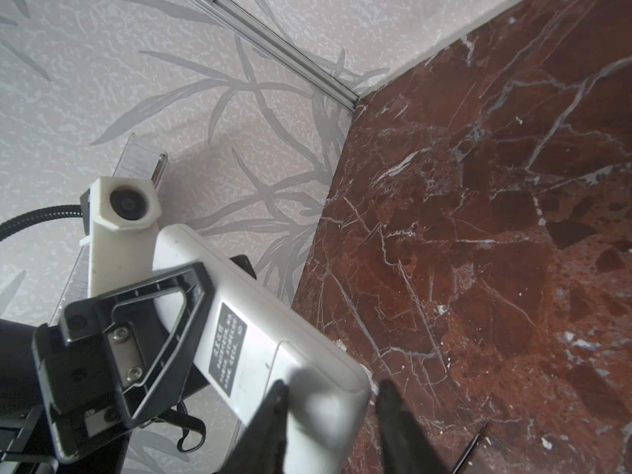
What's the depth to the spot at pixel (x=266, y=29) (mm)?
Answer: 583
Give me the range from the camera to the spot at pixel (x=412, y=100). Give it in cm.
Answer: 44.5
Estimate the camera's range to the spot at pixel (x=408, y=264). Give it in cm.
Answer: 34.3
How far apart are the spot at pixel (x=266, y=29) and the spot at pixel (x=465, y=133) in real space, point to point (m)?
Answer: 0.491
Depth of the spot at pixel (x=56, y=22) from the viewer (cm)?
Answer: 48.0
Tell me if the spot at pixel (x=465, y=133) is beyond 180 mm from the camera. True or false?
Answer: true
